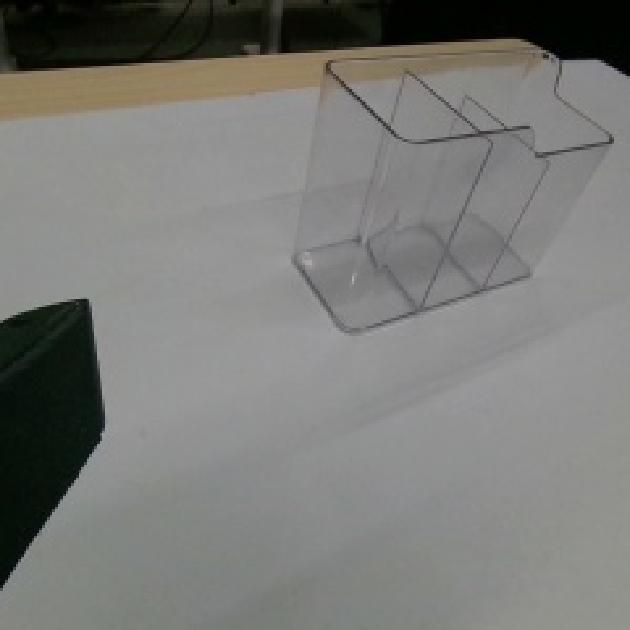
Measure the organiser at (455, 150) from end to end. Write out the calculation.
Physical size ≈ 13.3 cm
Edge pixels: (304, 199), (586, 179)
Apparent size = √((586 - 304)² + (199 - 179)²) = 283 px
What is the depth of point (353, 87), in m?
0.234
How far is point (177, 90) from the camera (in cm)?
42.6
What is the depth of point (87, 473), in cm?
19.9
